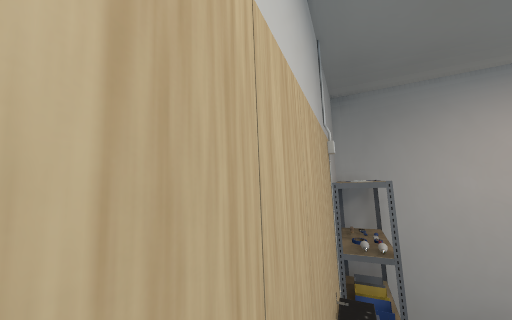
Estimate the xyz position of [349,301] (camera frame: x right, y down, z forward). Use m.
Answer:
(0.478, 0.724, 1.027)

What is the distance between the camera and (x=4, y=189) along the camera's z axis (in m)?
0.069

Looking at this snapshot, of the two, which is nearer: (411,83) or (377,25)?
(377,25)

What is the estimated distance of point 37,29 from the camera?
3.14 inches

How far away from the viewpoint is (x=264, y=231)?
26.7 centimetres

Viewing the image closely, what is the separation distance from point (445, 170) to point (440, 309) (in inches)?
51.10

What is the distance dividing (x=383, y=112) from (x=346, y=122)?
1.241 ft

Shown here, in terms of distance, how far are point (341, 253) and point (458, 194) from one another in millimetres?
1414

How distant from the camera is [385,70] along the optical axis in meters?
1.847

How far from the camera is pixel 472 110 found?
1.895 metres

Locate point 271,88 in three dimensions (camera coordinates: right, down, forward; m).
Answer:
(0.027, -0.123, 0.344)

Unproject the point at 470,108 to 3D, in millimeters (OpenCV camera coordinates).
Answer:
(2032, -488, 1902)

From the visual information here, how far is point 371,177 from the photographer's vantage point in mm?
2194

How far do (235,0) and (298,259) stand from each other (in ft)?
1.469

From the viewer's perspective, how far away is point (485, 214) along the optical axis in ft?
5.902

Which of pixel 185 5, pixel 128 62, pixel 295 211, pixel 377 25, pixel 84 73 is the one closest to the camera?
pixel 84 73

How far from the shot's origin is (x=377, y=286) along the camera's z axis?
1704 millimetres

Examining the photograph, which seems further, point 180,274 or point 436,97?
point 436,97

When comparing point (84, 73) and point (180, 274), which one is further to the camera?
point (180, 274)

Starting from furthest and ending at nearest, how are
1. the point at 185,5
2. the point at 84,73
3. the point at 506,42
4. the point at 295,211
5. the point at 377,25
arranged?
the point at 506,42 > the point at 377,25 > the point at 295,211 > the point at 185,5 > the point at 84,73

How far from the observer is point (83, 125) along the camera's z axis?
0.091 metres

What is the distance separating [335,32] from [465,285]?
96.62 inches

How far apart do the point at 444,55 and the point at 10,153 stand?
2433 millimetres
